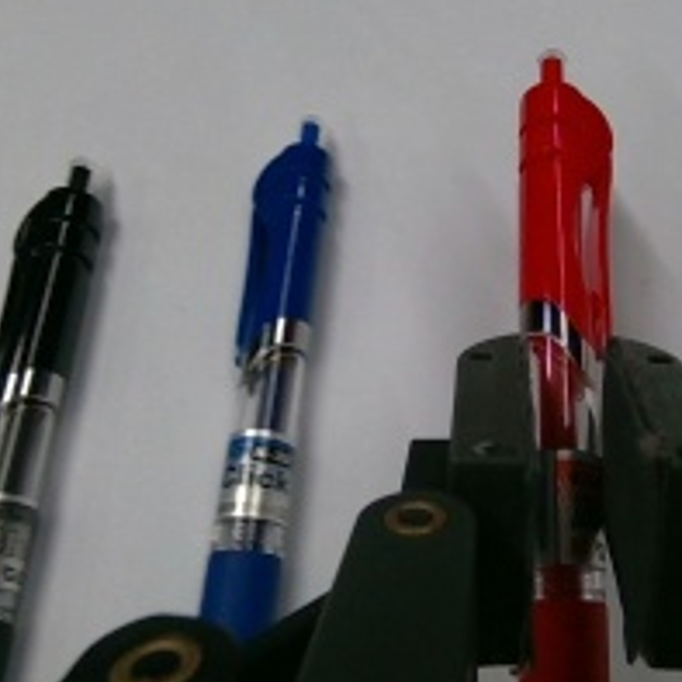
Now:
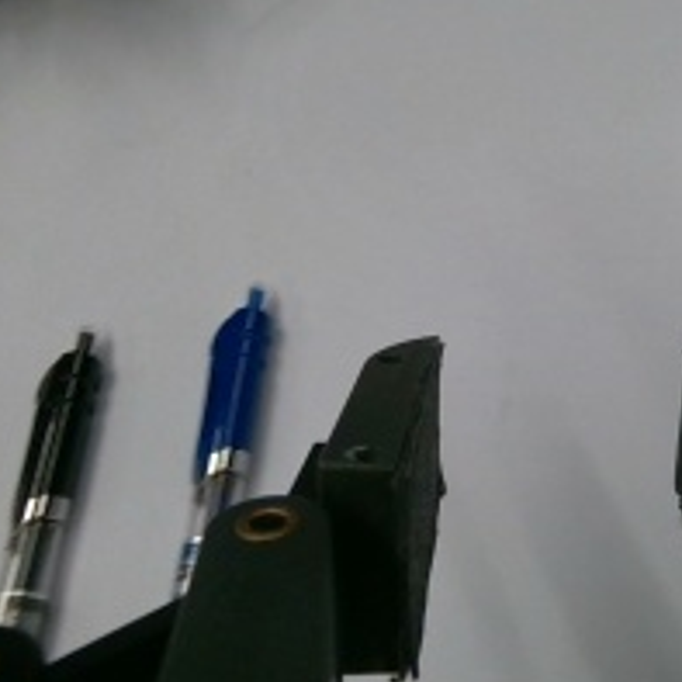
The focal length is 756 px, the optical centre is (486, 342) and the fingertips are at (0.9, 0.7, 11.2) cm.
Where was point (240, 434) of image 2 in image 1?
[298, 302]
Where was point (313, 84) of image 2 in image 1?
out of view
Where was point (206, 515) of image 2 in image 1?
[258, 402]
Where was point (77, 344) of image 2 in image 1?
[69, 180]
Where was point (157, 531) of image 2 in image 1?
[186, 423]
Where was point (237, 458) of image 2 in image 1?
[295, 333]
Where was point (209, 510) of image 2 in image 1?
[263, 396]
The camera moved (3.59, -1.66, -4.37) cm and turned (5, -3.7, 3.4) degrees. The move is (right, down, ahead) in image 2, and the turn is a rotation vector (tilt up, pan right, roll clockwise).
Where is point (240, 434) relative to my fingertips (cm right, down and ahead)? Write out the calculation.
Same point in image 1: (298, 302)
Lens distortion: small
With the camera's turn undone = (298, 302) rotated by (-5, 3.7, -3.4) degrees = (349, 378)
Shift in x = 349 − 240 = 109 px
Pixels from centre = 349 − 486 = -137 px
Depth = (focal length × move right − pixels from centre × move ahead) ÷ shift = (756 × 3.59 − (-137) × (-4.37)) ÷ 109 = (2714.04 − 598.69) ÷ 109 = 2115.35 ÷ 109 = 19.4 cm
Right of the camera = (x − centre x) × depth ÷ focal length = (240 − 486) × 19.4 ÷ 756 = -6.3 cm
Down from the camera = (y − centre y) × depth ÷ focal length = (434 − 342) × 19.4 ÷ 756 = 2.4 cm
Offset = (right, down, depth) − fingertips = (-6.3, 2.4, 19.4) − (0.9, 0.7, 11.2) = (-7.2, 1.7, 8.2) cm
Is that point where the fingertips would close? no
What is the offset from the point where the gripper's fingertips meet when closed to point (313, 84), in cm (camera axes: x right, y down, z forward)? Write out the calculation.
Same point in image 1: out of view, so can't triangulate
Depth ≈ 27.4 cm
Right of the camera = (x − centre x) × depth ÷ focal length = (313 − 486) × 27.4 ÷ 756 = -6.3 cm
Down from the camera = (y − centre y) × depth ÷ focal length = (84 − 342) × 27.4 ÷ 756 = -9.4 cm
Offset = (right, down, depth) − fingertips = (-6.3, -9.4, 27.4) − (0.9, 0.7, 11.2) = (-7.2, -10.1, 16.2) cm
Is that point where the fingertips would close? no
